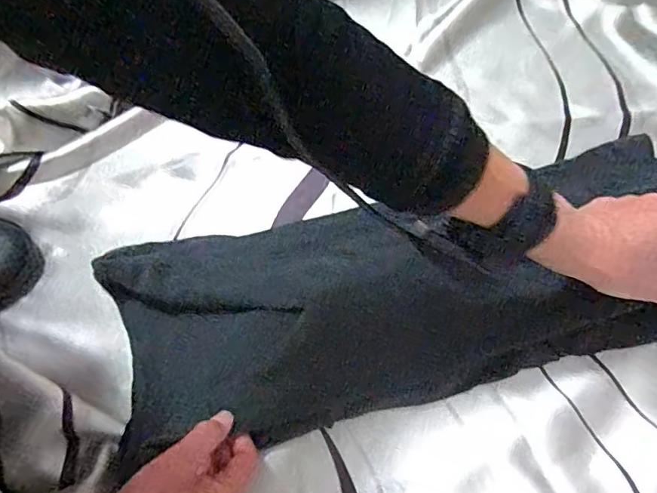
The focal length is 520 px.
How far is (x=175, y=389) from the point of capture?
45.0cm

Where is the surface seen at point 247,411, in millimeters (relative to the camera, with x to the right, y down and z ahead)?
(-69, 141, 436)

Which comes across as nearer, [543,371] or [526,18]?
[543,371]

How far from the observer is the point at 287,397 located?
1.434 ft

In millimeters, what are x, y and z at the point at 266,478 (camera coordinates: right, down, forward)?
(-51, 190, 415)

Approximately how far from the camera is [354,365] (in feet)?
1.429

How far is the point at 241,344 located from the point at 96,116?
0.282m

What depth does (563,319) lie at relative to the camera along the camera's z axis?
1.339 feet

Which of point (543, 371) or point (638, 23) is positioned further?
point (638, 23)

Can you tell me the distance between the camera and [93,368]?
467mm

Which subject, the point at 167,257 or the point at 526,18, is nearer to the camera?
the point at 167,257

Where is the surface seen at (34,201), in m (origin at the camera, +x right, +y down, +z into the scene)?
(-0.286, -0.042, 0.532)

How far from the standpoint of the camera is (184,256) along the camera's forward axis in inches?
18.90

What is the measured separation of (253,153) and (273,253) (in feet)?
0.375

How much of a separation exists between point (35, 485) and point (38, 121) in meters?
0.345

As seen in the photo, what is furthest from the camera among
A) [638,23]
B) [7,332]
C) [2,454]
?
[638,23]

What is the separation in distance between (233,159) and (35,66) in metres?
0.260

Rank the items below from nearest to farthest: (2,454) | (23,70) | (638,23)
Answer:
(2,454), (638,23), (23,70)

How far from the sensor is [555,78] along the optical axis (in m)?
0.541

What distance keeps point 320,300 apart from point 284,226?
0.280 feet

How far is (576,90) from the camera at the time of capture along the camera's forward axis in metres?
0.533

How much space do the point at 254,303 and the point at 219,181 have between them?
14.6 centimetres

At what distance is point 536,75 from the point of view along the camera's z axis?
54.2 cm
